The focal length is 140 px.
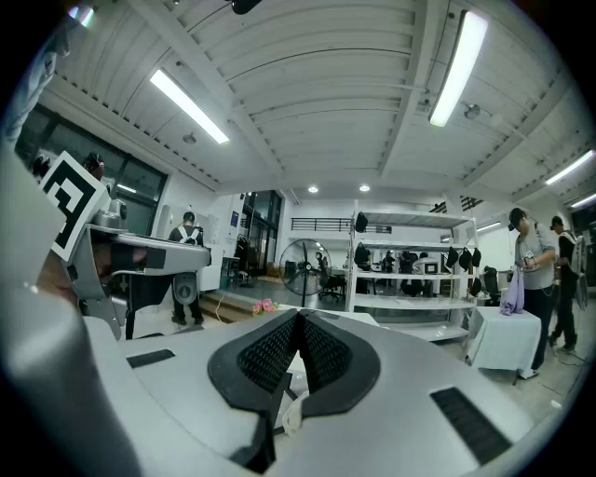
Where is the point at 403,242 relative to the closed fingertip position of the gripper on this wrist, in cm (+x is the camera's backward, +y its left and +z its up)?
(-145.2, -134.5, 3.7)

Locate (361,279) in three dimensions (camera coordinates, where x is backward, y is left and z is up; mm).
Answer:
(-3016, -1442, -885)

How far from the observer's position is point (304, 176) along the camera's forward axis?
2.647 m

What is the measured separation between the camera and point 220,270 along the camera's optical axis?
2.978 m

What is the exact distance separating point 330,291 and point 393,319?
1.637 m

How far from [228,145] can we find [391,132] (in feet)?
8.297

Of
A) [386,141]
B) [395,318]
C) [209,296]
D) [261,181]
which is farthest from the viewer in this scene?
[261,181]

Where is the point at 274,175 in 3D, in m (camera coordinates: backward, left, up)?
(-2.811, 0.522, 1.399)

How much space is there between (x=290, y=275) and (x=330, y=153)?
80.15 inches

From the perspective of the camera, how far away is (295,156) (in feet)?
7.403

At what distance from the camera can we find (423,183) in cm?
203.9

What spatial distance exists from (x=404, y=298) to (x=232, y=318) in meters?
2.670

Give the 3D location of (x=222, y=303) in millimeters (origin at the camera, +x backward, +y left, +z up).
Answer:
(-2324, 1434, -1157)

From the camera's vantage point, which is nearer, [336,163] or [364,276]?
[364,276]

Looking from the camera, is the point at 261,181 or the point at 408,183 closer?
the point at 408,183

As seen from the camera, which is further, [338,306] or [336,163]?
[338,306]

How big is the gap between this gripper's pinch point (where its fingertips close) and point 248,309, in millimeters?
2513

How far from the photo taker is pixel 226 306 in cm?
229.8

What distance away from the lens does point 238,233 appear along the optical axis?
4.343 metres

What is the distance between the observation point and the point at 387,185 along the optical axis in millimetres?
2300

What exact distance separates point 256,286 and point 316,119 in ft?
13.137

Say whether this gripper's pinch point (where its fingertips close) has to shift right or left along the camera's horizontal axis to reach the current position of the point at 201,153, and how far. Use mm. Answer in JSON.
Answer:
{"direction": "left", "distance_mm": 1827}

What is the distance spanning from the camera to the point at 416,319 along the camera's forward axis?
6.157 ft

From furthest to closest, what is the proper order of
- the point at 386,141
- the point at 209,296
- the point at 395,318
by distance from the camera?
the point at 209,296 → the point at 395,318 → the point at 386,141

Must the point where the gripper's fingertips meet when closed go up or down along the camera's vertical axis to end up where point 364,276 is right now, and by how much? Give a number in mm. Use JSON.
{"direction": "down", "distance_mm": 377}

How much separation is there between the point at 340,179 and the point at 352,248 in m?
1.313

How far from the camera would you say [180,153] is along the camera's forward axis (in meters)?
1.981
